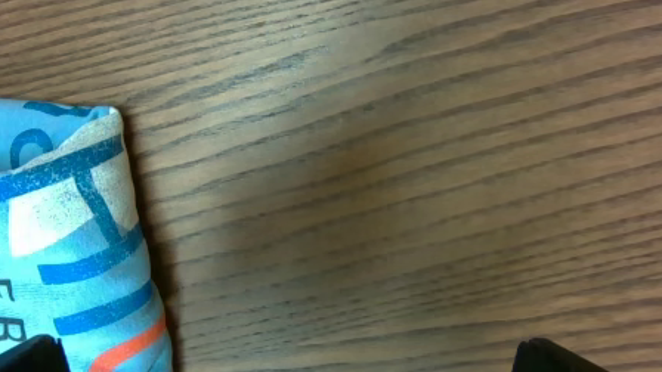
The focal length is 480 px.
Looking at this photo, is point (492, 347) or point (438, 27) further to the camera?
point (492, 347)

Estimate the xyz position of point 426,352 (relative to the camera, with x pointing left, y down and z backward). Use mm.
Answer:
(-40, 71, -209)

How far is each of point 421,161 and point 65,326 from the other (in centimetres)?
14.7

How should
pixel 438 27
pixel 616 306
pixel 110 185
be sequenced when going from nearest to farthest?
pixel 110 185
pixel 438 27
pixel 616 306

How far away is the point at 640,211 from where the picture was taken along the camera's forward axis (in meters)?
0.203

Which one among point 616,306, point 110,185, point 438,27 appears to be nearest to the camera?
point 110,185

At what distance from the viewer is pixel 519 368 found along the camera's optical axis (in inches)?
3.83

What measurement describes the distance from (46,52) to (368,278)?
16.1 cm

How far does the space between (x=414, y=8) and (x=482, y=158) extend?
0.212 feet

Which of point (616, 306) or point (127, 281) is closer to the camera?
point (127, 281)

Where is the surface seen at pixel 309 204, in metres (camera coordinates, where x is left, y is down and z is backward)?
(0.009, 0.008, -0.197)

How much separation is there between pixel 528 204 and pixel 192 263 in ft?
0.459

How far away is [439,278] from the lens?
8.03 inches

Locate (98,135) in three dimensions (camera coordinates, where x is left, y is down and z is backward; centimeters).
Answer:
(8.3, -1.8, -16.3)

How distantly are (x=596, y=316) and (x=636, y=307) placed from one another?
1.6cm

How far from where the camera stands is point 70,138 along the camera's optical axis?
0.160 metres

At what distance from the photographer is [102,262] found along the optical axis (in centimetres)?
15.9

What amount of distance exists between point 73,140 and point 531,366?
5.94 inches

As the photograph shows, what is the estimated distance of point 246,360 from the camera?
207 millimetres

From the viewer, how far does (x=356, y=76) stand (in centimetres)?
18.9

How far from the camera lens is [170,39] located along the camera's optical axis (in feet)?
0.603

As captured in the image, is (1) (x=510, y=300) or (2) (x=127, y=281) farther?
(1) (x=510, y=300)

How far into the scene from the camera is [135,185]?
0.192 meters
